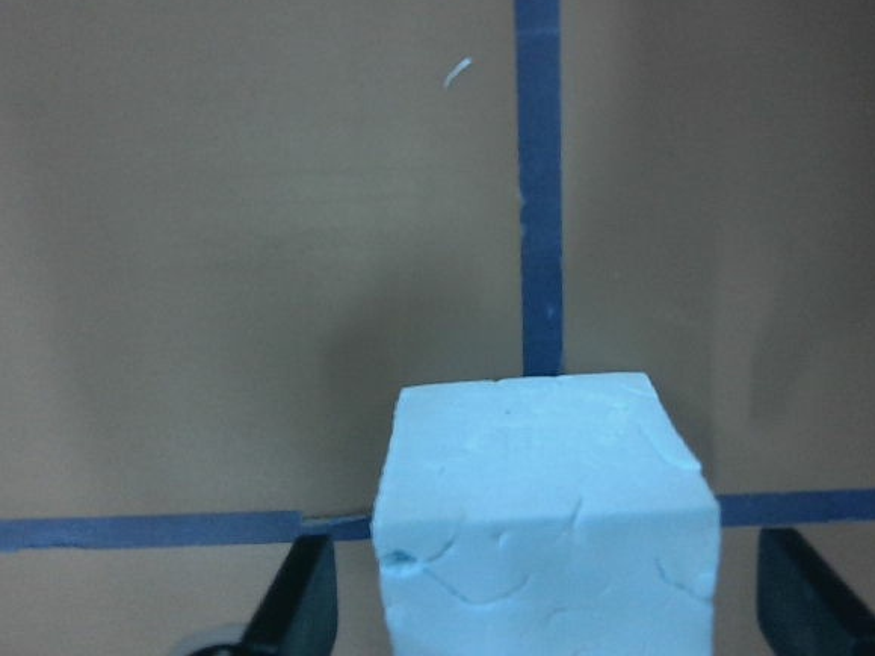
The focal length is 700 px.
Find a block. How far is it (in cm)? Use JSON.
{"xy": [546, 519], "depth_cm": 11.8}
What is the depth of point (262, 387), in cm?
17.6
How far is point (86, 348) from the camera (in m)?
0.17
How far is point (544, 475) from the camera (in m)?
0.13
